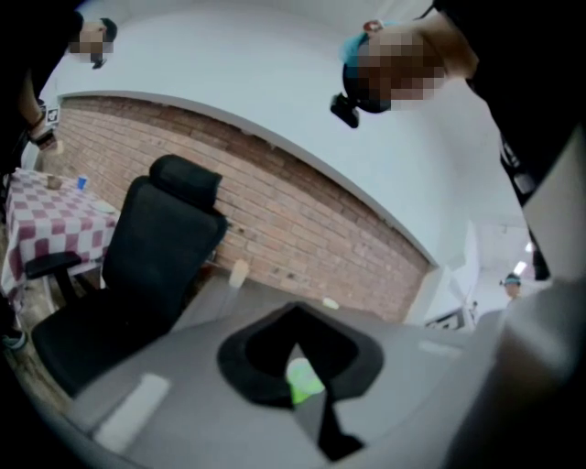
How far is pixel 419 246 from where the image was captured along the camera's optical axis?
2.994ft

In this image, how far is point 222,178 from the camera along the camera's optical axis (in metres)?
0.597

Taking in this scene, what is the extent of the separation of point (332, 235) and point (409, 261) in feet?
2.896

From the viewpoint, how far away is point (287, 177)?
2.219 feet

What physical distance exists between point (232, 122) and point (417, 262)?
178.4 centimetres

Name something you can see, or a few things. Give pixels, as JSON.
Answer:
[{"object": "green cup", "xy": [301, 384]}]

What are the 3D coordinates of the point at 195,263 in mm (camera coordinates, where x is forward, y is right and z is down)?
(458, -372, 110)

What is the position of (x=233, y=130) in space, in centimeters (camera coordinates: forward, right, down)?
(57.9, -30.4, -53.4)

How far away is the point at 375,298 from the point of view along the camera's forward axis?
93.2cm

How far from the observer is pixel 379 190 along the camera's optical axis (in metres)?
0.680

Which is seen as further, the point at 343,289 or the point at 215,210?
the point at 343,289

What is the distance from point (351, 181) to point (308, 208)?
257 mm

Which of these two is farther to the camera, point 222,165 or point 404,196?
point 404,196

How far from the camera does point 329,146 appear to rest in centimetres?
58.0

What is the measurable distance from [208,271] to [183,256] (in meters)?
0.181

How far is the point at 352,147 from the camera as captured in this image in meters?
0.615

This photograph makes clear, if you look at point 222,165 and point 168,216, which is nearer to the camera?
point 168,216

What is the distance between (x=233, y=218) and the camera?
626 millimetres
